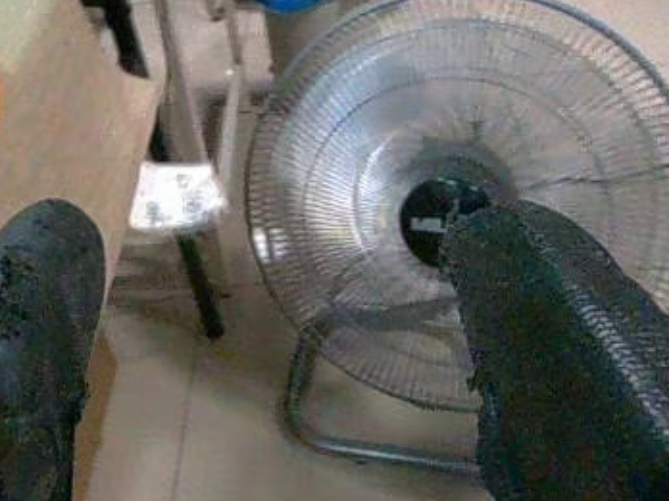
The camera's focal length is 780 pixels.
Distance between the floor fan at (473, 189) and the low worktop at (24, 118) please
I need it in cm. Reply in plain English.
Answer:
~48.1 centimetres
Work out how far the floor fan at (473, 189) is from the camera's viewpoint. I need it in cm. Reply in plain English.
Answer:
77.0 centimetres.
Range to the low worktop at (24, 118) (cm)? Reply in plain English.
Answer:
38.9 centimetres or so.
Determine whether the point at (479, 227) is positioned at a distance of less than 5 centimetres from the camera.
Answer:
No.
Where along the depth axis is the point at (173, 471), counting from the camera (cm)? Reply in plain English.
Answer:
Approximately 96.7 centimetres.
Measure the straight-line distance from the point at (550, 198) to the point at (173, 471). I need it in cm. Reply in plain English.
Answer:
Around 54.5 centimetres.
For my depth test, please say which of the point at (20, 323) and the point at (550, 198) is the farther object. Reply in plain English.
Answer:
The point at (550, 198).
Measure how far the point at (491, 173) and the point at (479, 227) are from each other. I need it in cm. Reply in plain English.
Answer:
70.2 centimetres or so.
